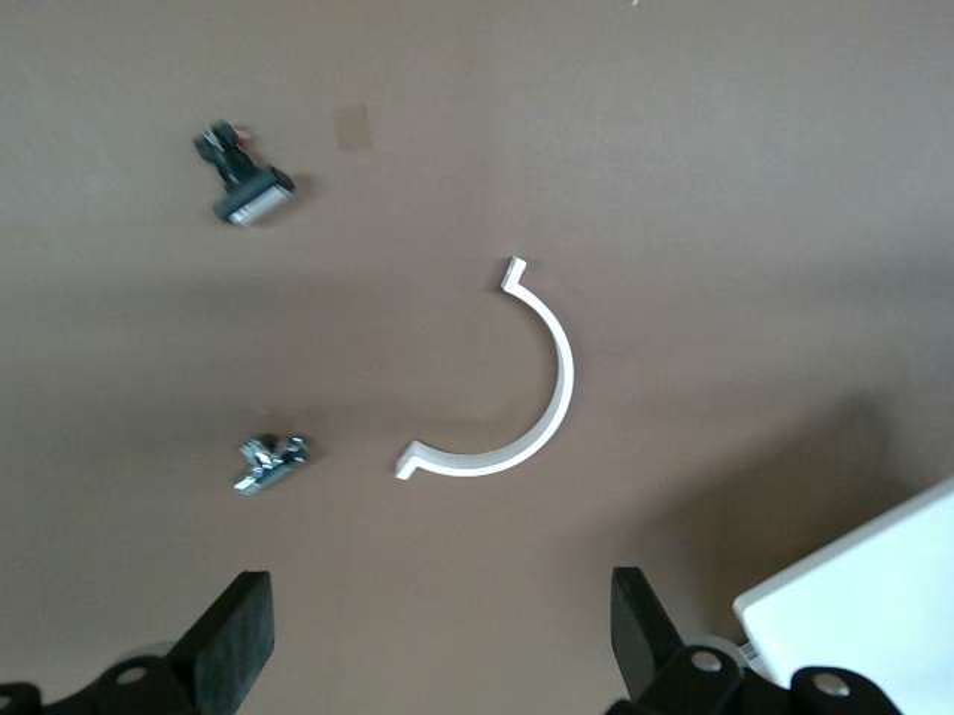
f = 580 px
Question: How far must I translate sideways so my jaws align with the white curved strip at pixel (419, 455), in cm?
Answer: 4 centimetres left

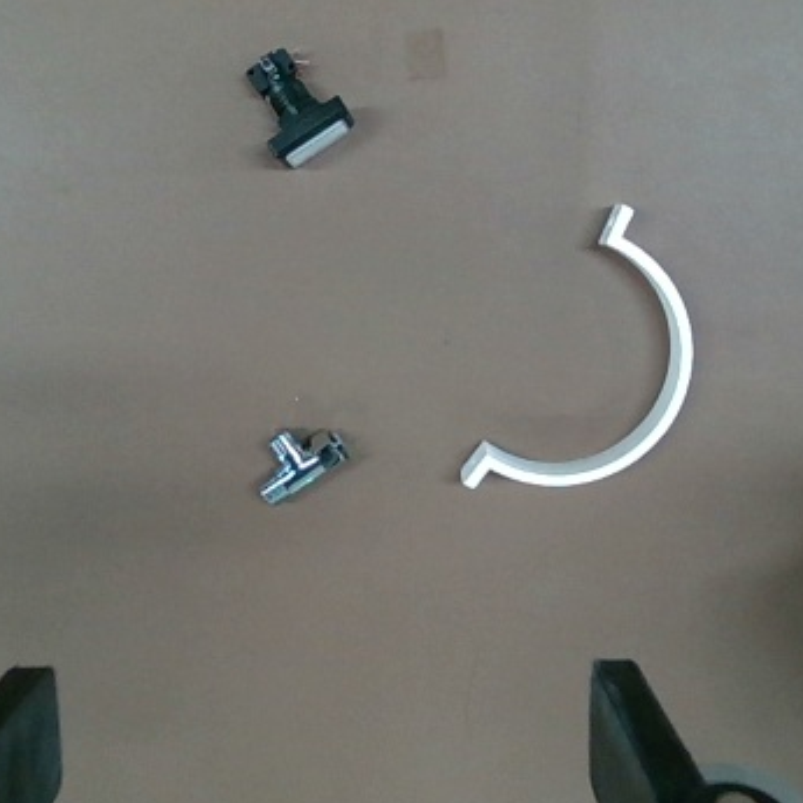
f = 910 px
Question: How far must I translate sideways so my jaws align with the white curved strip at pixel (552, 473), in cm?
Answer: 11 centimetres right

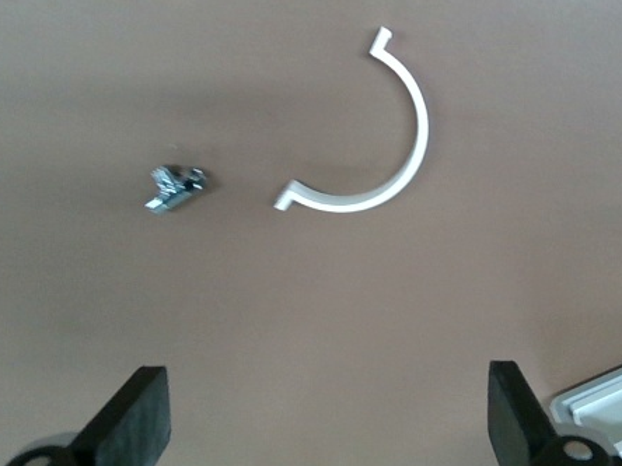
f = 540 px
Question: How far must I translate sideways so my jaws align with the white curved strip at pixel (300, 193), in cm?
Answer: 5 centimetres left

